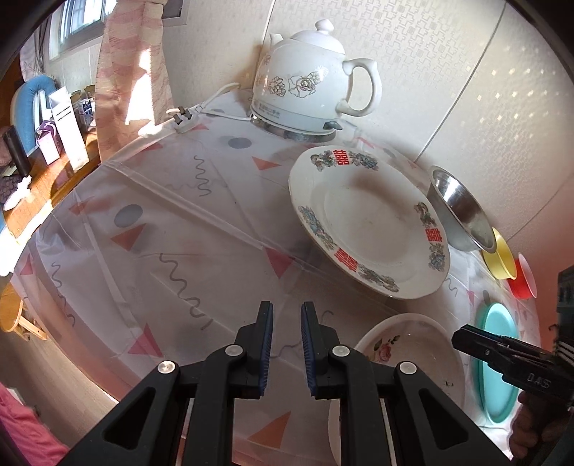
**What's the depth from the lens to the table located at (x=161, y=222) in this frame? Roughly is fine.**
about 17 cm

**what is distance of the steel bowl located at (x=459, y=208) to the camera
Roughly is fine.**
about 32 cm

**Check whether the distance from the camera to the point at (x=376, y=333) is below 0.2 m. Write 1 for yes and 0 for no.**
1

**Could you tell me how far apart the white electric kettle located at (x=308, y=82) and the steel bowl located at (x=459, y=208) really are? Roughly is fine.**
about 34 cm

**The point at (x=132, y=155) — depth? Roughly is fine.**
about 21 cm

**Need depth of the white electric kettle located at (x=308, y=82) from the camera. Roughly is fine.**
about 22 cm

